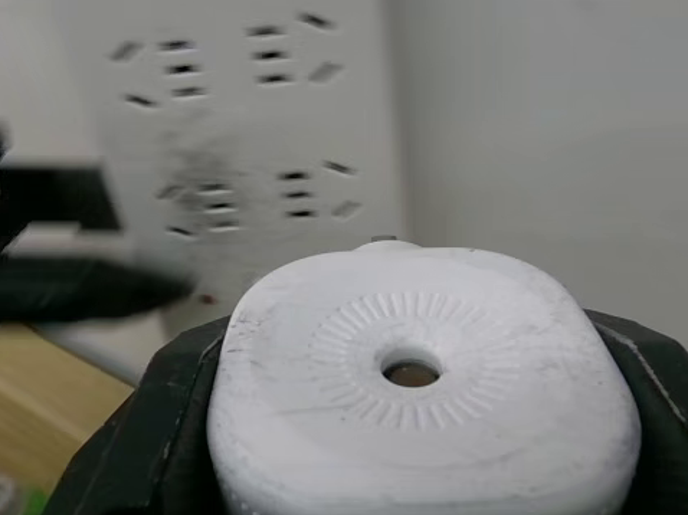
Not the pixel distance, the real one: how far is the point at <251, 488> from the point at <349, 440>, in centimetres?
1.2

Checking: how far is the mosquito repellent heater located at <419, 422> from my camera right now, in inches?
2.6

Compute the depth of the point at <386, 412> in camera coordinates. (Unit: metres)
0.067

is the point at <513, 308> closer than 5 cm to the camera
no

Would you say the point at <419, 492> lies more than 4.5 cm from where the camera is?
yes

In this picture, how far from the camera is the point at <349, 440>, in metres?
0.063

